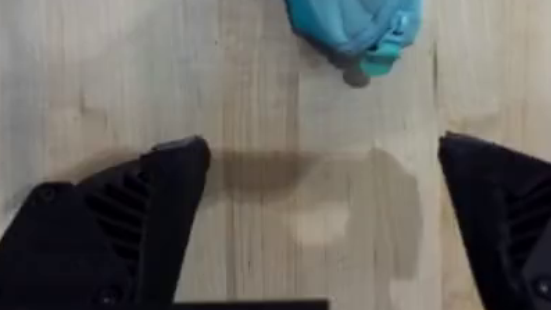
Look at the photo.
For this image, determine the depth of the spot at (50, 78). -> The camera is 282 mm from the spot at (50, 78).
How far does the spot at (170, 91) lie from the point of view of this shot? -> Maybe 292 mm.
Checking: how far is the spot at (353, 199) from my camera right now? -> Approximately 313 mm.
